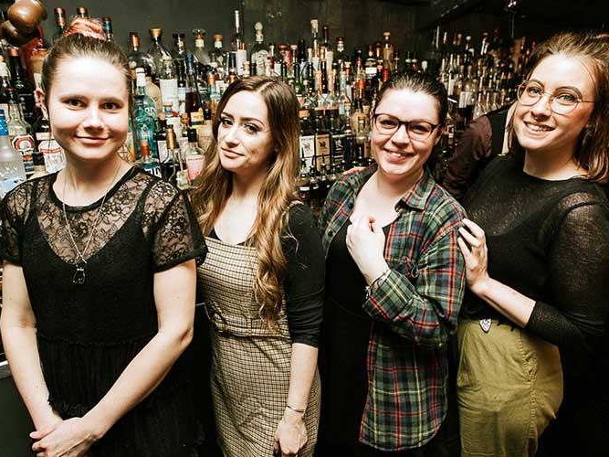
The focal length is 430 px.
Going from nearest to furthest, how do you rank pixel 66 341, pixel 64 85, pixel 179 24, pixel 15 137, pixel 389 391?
pixel 64 85
pixel 66 341
pixel 389 391
pixel 15 137
pixel 179 24

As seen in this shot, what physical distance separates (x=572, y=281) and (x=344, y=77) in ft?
6.22

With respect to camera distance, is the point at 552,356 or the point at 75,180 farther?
the point at 552,356

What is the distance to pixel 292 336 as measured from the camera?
4.15 feet

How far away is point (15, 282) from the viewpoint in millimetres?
1044

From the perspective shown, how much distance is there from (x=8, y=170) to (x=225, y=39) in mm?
1557

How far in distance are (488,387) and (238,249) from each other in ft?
2.68

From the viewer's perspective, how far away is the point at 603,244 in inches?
43.2

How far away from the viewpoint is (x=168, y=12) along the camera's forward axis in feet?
8.13

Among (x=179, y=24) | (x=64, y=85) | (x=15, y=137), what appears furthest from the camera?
(x=179, y=24)

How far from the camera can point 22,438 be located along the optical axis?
1.72m

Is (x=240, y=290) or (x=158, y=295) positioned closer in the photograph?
(x=158, y=295)

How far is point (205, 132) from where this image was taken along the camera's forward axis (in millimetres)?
2092

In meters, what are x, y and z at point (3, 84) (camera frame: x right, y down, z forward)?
(-1.26, -0.60, 1.79)

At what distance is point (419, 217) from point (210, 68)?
5.09 feet

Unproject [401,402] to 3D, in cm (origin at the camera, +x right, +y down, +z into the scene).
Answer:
(28, 50, 126)

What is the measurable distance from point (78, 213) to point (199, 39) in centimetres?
161

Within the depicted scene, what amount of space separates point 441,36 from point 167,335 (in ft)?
11.4

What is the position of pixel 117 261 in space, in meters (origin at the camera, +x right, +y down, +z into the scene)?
(-0.42, 0.07, 0.96)

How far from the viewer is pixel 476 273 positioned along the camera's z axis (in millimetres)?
1199

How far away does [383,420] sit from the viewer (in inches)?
50.3

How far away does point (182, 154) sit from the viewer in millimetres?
2092

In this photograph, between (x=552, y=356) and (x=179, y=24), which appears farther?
(x=179, y=24)
